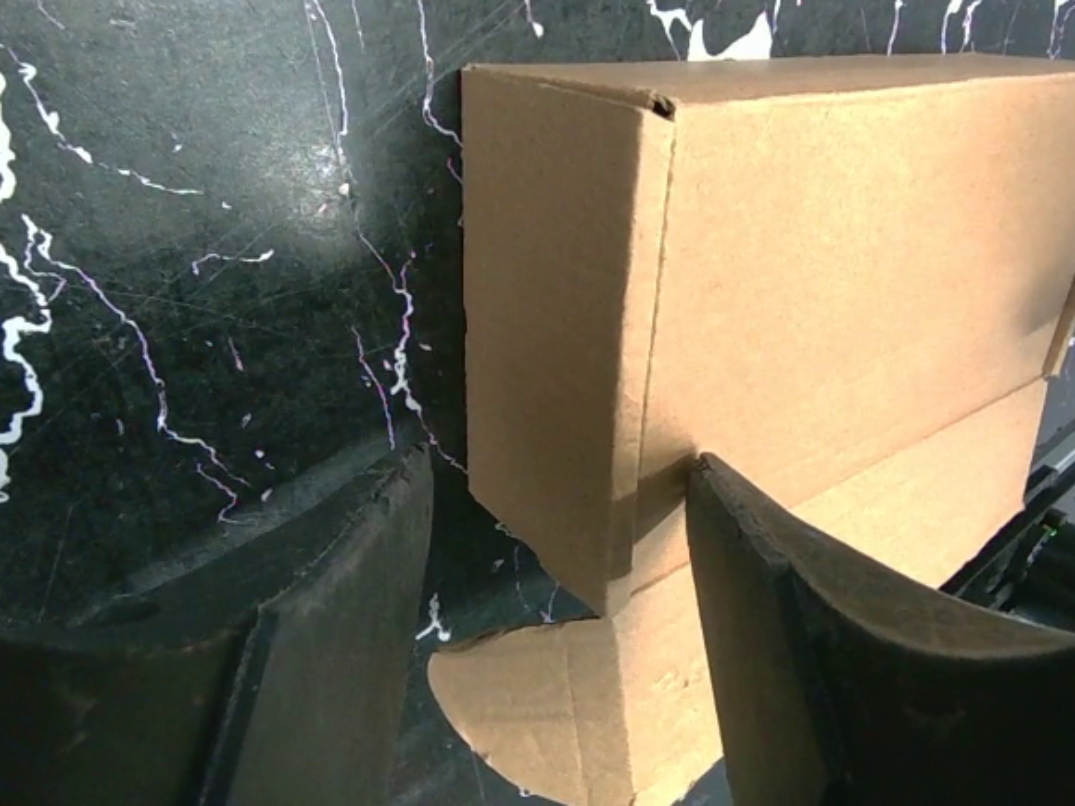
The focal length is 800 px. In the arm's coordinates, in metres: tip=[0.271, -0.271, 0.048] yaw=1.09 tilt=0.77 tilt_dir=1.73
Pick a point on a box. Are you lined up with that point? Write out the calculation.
Box: pixel (781, 241)
Where the gripper would land if it went straight down: (554, 464)
Offset right in the image ≈ 0.035 m
Offset up in the image ≈ 0.041 m
Image right, in the arm's axes = (cos(yaw), sin(yaw)) = (cos(1.09), sin(1.09)) = (0.462, 0.887)
Image up, in the arm's axes = (-sin(yaw), cos(yaw)) = (-0.887, 0.462)
Move = offset right * image right + offset up * image up = 0.035 * (0.462, 0.887) + 0.041 * (-0.887, 0.462) = (-0.020, 0.050) m
Target = tip + move = (0.271, -0.271) + (-0.020, 0.050) = (0.251, -0.221) m
Distance to move = sqrt((-0.020)^2 + 0.050^2) = 0.054 m
Lined up (within 0.02 m)? 0.054 >= 0.02, so no
